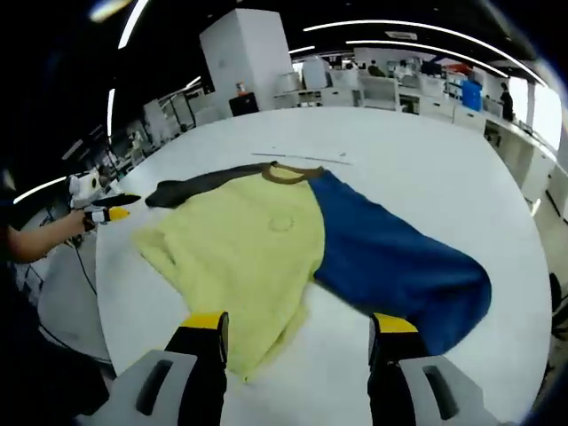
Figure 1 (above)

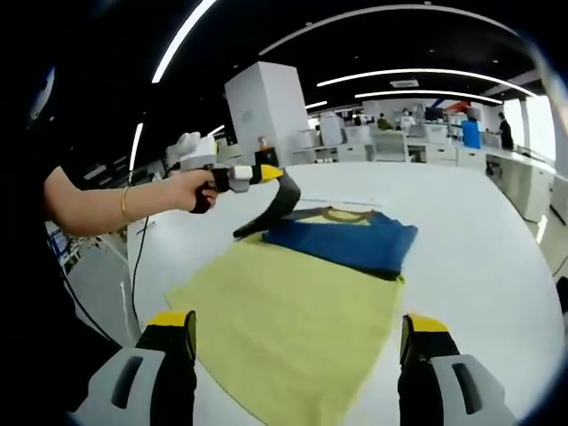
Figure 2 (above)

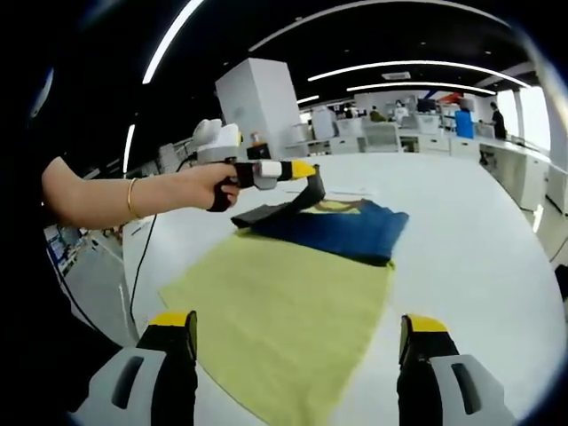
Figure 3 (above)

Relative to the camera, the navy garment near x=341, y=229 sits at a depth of 13 inches.
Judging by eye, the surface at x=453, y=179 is 17 inches from the camera.
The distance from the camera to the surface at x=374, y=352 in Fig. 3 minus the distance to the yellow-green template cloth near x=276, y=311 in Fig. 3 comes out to -3 inches.
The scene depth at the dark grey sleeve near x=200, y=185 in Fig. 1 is 16 inches.
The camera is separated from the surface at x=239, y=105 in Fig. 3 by 99 inches.
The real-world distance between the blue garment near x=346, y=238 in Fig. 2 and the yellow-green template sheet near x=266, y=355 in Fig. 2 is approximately 10 inches.
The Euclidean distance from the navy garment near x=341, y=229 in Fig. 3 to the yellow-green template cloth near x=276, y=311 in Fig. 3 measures 7 inches.
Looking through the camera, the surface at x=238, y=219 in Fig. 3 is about 18 inches away.
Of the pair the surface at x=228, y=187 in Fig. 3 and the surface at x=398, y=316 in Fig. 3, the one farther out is the surface at x=228, y=187 in Fig. 3.
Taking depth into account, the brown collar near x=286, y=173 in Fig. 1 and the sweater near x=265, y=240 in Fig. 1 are 6 inches apart.
